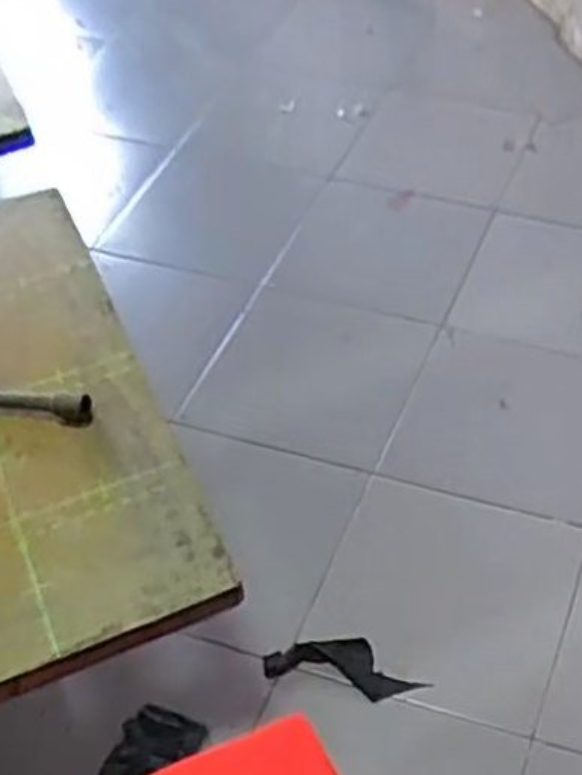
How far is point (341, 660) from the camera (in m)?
1.53
